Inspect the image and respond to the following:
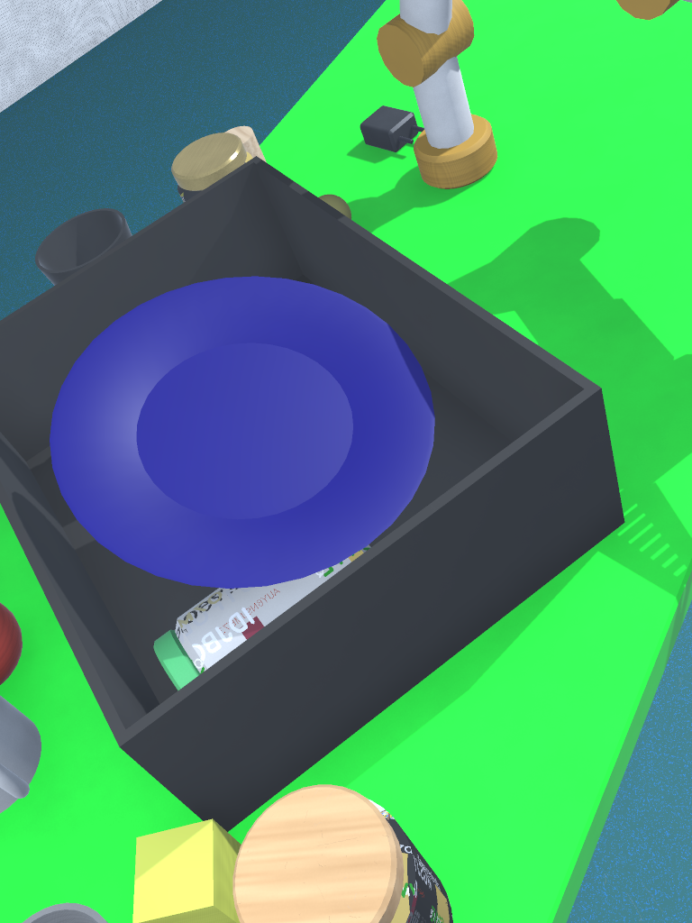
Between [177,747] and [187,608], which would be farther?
[187,608]

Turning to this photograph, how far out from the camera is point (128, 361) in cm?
61.4

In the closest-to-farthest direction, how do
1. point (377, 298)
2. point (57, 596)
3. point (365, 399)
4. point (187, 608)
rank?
point (57, 596)
point (365, 399)
point (187, 608)
point (377, 298)

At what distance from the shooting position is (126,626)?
2.148ft

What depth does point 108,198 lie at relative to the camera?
100.45 inches

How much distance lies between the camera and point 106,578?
2.264ft

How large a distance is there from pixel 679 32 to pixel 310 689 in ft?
2.463

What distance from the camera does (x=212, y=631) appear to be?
1.750 feet

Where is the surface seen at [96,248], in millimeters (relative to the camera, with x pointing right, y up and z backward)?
(-225, 192, -867)

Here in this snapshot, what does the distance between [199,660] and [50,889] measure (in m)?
0.164

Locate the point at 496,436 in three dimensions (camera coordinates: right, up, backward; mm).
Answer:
(104, 17, -660)

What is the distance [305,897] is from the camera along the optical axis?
1.322 feet

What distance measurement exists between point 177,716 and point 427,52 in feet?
1.859

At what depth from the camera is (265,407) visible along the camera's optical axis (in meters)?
0.603

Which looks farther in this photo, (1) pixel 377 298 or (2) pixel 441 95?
(2) pixel 441 95

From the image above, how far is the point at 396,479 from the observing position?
1.850 ft

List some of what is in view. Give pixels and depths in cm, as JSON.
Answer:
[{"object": "plug", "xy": [389, 128], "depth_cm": 92.6}]

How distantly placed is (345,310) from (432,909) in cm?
36.5
